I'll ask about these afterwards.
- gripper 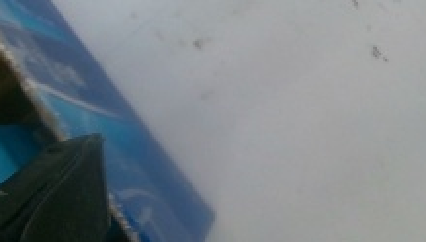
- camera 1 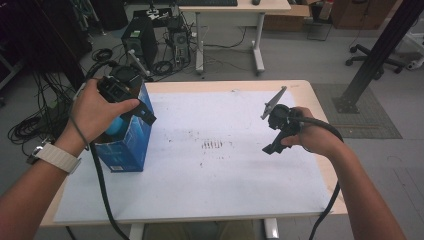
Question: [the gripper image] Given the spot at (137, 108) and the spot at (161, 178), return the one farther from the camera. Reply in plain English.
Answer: The spot at (137, 108) sits farther back.

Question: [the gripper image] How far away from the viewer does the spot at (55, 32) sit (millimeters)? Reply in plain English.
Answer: 286 millimeters from the camera.

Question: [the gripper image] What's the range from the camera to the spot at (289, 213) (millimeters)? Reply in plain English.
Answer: Somewhere near 337 millimeters.

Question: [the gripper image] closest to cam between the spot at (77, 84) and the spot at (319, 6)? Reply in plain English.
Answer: The spot at (77, 84) is in front.

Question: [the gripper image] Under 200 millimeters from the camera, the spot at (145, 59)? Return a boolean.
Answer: False

